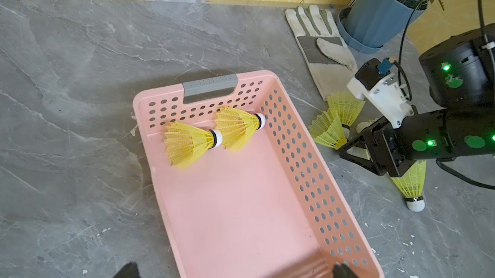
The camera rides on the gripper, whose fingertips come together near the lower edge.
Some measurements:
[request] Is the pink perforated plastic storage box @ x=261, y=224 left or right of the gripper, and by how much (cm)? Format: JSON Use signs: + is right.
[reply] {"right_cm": 4.2}
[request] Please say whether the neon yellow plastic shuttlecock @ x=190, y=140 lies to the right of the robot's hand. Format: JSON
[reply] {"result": false}
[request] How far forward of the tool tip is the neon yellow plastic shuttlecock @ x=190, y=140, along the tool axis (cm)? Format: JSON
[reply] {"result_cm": 23.2}
